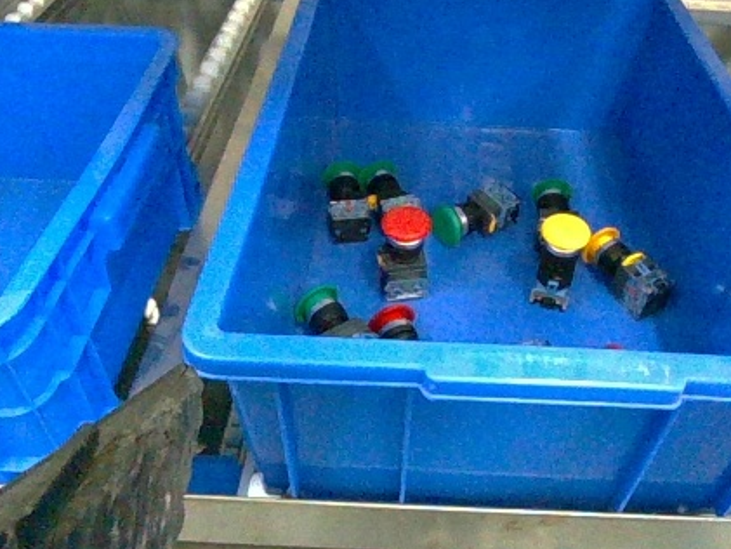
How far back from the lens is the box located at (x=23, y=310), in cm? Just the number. 37.4
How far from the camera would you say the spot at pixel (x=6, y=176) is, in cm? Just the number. 70.1
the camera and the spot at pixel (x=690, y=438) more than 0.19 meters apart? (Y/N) Y.
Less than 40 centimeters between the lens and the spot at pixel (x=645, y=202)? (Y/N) N.
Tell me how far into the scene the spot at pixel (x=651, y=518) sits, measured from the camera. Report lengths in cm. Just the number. 42.4
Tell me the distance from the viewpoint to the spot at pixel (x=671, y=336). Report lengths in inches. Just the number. 21.5
